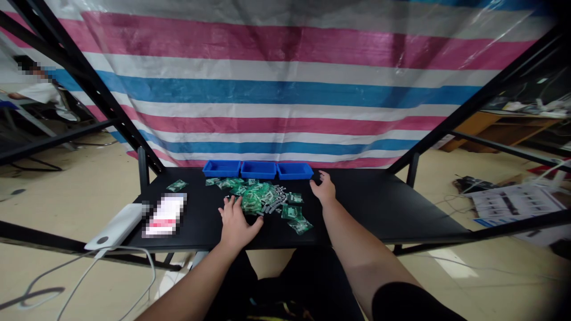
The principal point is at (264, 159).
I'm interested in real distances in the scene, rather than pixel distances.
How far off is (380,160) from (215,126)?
0.805 meters

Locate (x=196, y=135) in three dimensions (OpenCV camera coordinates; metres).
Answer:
(-0.245, -0.117, 0.502)

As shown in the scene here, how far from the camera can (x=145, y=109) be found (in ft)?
1.399

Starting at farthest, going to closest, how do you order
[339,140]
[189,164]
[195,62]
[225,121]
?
[189,164] > [339,140] > [225,121] > [195,62]

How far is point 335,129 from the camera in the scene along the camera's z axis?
0.515 m

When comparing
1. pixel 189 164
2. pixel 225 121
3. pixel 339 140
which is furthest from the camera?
pixel 189 164

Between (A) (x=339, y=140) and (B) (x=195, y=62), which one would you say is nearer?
(B) (x=195, y=62)

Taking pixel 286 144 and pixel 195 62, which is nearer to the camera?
pixel 195 62

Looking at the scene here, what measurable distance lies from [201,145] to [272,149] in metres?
0.286

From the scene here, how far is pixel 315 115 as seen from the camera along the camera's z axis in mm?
475

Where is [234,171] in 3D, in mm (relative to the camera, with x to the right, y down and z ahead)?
(-124, 62, 580)

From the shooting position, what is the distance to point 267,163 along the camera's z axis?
631 millimetres

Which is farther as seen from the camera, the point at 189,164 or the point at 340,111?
the point at 189,164

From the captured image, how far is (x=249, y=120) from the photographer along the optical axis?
1.532ft

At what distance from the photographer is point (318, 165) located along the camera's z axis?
26.62 inches

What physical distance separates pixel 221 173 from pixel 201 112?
1.027 ft

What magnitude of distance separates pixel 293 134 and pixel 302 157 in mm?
170

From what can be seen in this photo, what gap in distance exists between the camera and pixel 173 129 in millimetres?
477

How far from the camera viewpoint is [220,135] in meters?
0.508

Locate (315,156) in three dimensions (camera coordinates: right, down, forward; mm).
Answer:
(234, -22, 638)

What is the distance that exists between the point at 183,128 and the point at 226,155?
0.211 m

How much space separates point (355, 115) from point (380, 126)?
4.91 inches

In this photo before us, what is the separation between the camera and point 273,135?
1.727 ft
